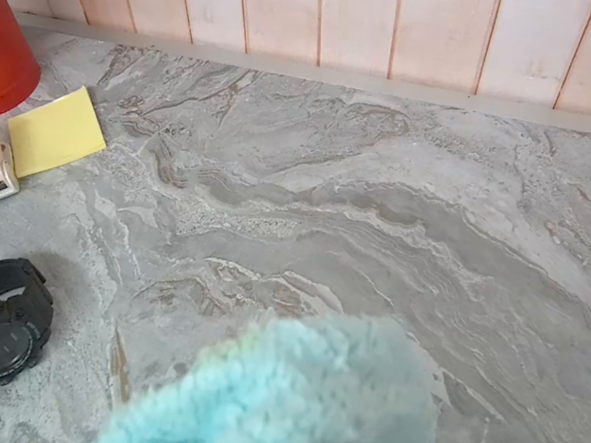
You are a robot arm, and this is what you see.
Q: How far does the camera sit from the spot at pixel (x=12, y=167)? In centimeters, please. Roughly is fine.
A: 42 centimeters
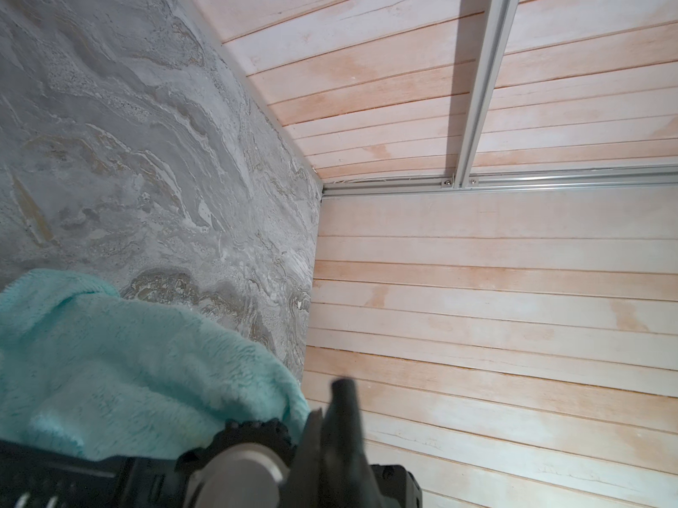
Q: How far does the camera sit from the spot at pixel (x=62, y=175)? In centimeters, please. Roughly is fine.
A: 23 centimeters
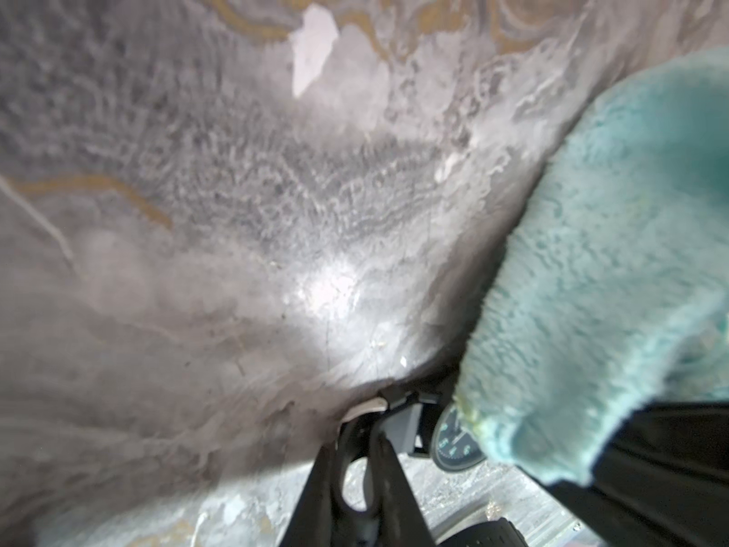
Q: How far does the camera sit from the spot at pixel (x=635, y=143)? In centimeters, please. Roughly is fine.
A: 8 centimeters
